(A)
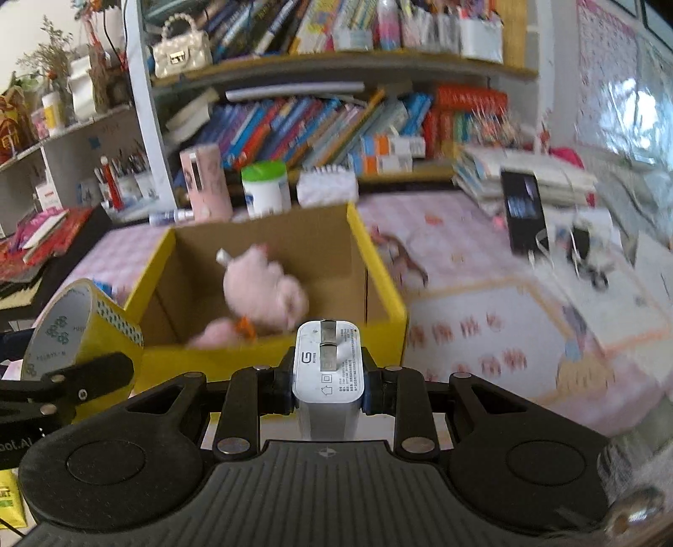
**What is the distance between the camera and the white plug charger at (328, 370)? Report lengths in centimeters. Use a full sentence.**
From the viewpoint of this photo, the white plug charger at (328, 370) is 10.4 cm away.

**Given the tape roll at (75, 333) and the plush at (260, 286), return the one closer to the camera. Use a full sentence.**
In the comparison between the tape roll at (75, 333) and the plush at (260, 286), the closer to the camera is the tape roll.

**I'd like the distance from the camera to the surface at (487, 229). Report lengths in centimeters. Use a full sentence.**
From the viewpoint of this photo, the surface at (487, 229) is 55.0 cm away.

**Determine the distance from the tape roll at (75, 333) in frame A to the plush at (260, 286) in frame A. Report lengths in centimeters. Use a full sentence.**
As the crow flies, the tape roll at (75, 333) in frame A to the plush at (260, 286) in frame A is 21.7 cm.

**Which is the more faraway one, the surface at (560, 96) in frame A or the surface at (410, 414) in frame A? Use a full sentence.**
From the camera's viewpoint, the farther of the surface at (560, 96) in frame A and the surface at (410, 414) in frame A is the surface at (560, 96) in frame A.

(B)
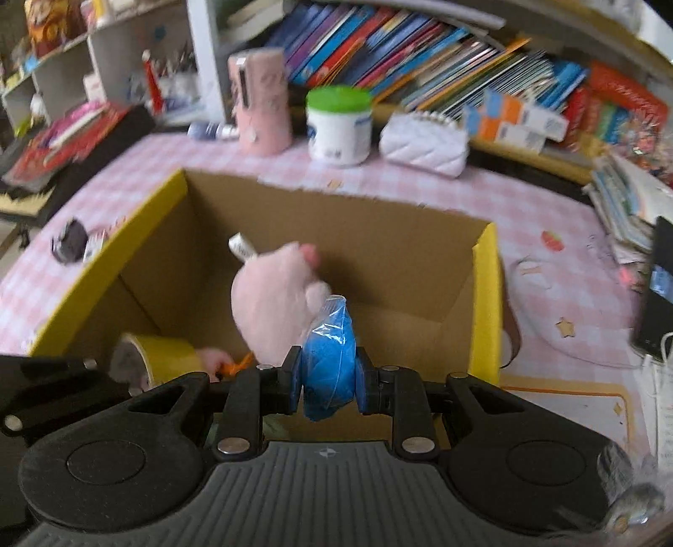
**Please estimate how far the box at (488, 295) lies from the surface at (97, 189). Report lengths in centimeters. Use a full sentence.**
Measured in 3D, the distance from the box at (488, 295) to the surface at (97, 189) is 61.3 cm.

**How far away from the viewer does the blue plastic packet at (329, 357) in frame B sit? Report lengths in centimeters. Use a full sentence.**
The camera is separated from the blue plastic packet at (329, 357) in frame B by 11.8 cm.

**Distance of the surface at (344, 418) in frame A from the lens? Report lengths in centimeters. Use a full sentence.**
The image puts the surface at (344, 418) in frame A at a depth of 9.9 cm.

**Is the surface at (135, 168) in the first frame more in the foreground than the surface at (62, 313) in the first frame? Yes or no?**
No.

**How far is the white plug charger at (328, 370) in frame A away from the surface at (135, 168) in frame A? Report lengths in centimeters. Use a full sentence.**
The actual distance between the white plug charger at (328, 370) in frame A and the surface at (135, 168) in frame A is close to 96.1 cm.

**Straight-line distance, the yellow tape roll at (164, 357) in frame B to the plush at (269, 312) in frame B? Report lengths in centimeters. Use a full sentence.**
The yellow tape roll at (164, 357) in frame B and the plush at (269, 312) in frame B sit about 7.5 cm from each other.

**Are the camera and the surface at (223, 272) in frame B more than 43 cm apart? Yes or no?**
No.

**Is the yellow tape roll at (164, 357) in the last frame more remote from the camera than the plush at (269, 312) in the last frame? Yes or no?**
No.

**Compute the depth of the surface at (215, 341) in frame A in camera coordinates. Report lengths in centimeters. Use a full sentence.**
The estimated depth of the surface at (215, 341) in frame A from the camera is 30.8 cm.

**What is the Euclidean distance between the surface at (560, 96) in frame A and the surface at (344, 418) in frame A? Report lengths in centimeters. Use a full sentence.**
Between the surface at (560, 96) in frame A and the surface at (344, 418) in frame A, the distance is 135.1 cm.

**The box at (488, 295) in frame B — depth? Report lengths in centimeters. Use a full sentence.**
As far as I can tell, the box at (488, 295) in frame B is 15.2 cm from the camera.

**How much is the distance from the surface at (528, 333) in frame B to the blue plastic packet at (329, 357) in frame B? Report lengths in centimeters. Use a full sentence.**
The estimated distance from the blue plastic packet at (329, 357) in frame B to the surface at (528, 333) in frame B is 24.4 cm.

